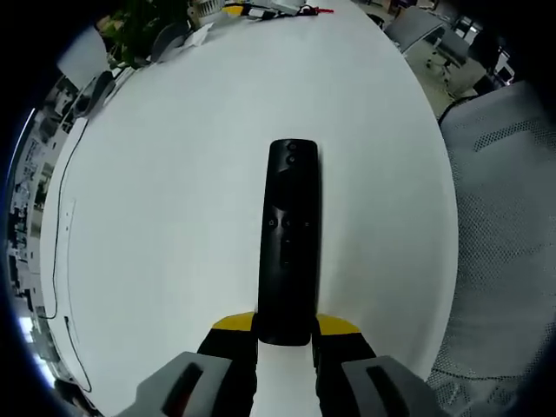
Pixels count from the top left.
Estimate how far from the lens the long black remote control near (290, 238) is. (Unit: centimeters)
Its depth is about 10.8 cm.
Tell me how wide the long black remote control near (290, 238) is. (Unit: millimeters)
I'd estimate 35 mm.
